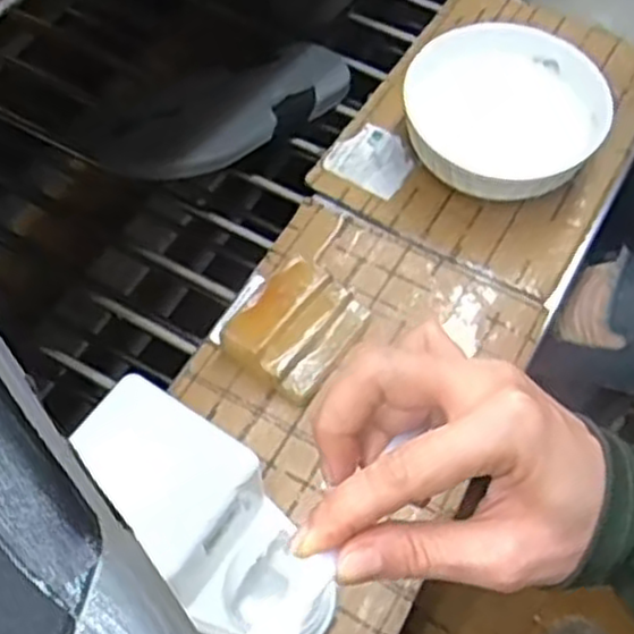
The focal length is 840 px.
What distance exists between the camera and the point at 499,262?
2.423 feet

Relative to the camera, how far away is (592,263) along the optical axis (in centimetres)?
92.4

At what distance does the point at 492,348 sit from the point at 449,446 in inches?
17.30

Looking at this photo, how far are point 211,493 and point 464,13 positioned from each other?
0.630 meters

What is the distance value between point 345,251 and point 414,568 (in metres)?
0.488

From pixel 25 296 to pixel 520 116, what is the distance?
0.779 metres

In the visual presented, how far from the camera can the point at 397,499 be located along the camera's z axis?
257mm

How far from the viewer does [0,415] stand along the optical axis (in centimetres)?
24.1

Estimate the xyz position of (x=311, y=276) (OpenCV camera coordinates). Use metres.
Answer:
(-0.005, -0.033, 0.672)

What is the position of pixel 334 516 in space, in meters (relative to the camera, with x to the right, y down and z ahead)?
(0.005, 0.062, 0.261)

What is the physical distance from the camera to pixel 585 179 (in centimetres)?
78.7

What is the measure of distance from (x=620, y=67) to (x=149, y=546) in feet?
2.262

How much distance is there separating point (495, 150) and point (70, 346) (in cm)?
68.7

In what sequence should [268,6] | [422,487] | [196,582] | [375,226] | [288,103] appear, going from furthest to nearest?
1. [268,6]
2. [288,103]
3. [375,226]
4. [196,582]
5. [422,487]

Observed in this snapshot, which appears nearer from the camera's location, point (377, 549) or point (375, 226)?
point (377, 549)

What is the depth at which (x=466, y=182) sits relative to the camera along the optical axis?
716 mm

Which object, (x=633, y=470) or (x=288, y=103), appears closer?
(x=633, y=470)

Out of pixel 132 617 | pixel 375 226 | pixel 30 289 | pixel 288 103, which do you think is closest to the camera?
pixel 132 617

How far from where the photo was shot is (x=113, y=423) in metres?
0.540

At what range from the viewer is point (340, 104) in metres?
0.892

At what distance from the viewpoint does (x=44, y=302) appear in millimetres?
1226

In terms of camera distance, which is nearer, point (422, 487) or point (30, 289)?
point (422, 487)

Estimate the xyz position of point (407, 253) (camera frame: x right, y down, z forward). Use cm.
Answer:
(7.9, -5.6, 73.9)
